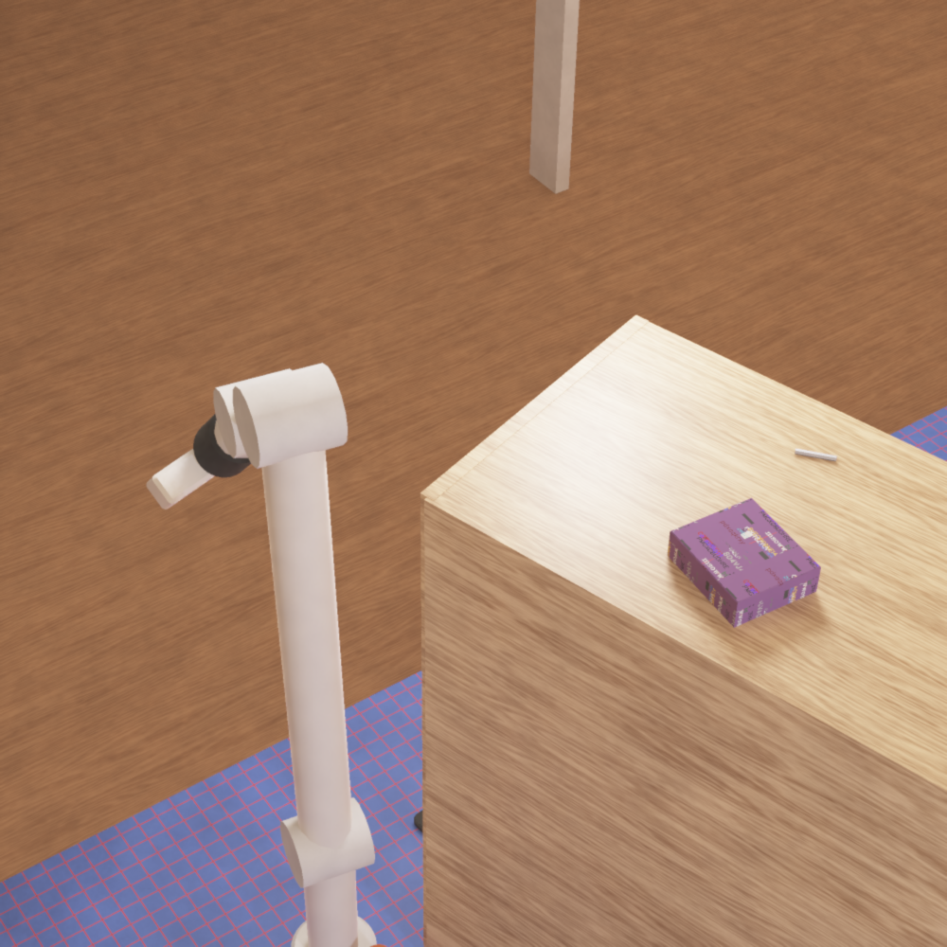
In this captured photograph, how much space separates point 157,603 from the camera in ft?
10.519

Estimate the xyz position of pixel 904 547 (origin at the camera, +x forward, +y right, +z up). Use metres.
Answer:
(1.427, 0.327, -0.056)

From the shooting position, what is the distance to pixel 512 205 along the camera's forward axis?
4.110 m

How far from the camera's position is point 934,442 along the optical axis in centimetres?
248.4

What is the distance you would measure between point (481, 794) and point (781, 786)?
354 millimetres

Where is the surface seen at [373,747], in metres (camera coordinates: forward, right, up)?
(2.088, -0.111, -0.304)

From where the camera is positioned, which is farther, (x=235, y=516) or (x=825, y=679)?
(x=235, y=516)

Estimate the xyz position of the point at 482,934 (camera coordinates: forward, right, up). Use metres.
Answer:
(1.776, 0.008, -0.434)

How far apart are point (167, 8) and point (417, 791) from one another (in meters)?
3.172

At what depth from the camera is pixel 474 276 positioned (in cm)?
391.4

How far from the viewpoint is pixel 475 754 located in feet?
5.287

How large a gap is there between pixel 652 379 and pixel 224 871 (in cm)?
75.0

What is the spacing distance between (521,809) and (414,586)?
1641mm

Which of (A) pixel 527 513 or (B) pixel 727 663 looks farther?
(A) pixel 527 513

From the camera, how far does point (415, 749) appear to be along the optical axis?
6.847 feet

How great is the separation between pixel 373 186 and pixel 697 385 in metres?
2.684

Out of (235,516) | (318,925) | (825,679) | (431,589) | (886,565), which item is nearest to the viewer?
(825,679)

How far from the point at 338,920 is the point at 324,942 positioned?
0.040m

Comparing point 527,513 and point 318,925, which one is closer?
point 527,513

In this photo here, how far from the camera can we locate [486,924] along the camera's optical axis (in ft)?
5.780

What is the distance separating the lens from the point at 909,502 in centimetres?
146.5

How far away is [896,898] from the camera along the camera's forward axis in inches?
53.17

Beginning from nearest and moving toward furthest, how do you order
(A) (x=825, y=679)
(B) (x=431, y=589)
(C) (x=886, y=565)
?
(A) (x=825, y=679) < (C) (x=886, y=565) < (B) (x=431, y=589)
